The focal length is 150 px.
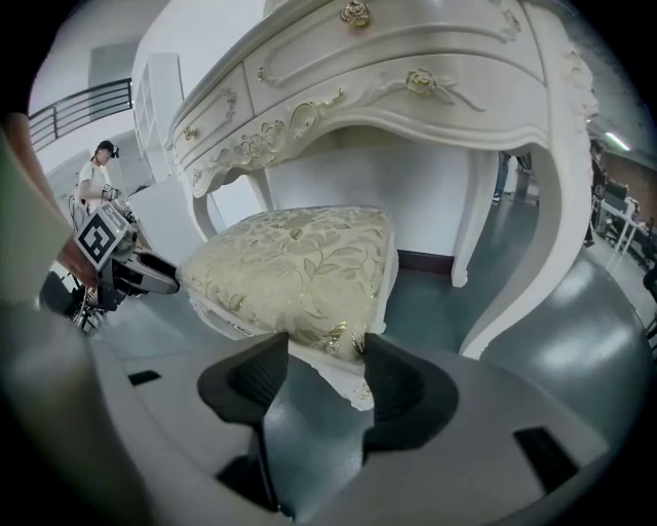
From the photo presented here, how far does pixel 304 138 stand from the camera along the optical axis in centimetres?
18.4

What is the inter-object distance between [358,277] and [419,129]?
0.509ft

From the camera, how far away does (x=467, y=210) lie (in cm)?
40.0

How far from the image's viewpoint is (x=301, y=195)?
72.5cm

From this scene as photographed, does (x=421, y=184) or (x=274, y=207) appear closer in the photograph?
(x=421, y=184)

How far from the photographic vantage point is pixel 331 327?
94mm

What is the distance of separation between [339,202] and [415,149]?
0.368 metres

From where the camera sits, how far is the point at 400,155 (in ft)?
1.451

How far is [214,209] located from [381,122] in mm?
1471

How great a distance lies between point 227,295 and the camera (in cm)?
12.0

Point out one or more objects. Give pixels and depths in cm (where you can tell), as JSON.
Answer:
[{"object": "stool", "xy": [298, 268], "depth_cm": 12.1}, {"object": "person", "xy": [98, 170]}]

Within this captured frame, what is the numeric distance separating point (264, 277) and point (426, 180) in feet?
1.963

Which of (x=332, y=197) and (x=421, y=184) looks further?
(x=332, y=197)

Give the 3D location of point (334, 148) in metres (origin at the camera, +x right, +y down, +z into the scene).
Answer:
(0.029, -0.431, 0.520)

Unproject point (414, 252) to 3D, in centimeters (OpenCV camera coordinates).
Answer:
(39.1, -3.6, 63.5)

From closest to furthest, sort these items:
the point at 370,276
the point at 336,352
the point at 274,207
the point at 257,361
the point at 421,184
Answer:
the point at 257,361 < the point at 336,352 < the point at 370,276 < the point at 421,184 < the point at 274,207

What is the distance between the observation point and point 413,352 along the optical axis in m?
0.060

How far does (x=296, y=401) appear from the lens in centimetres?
37.5
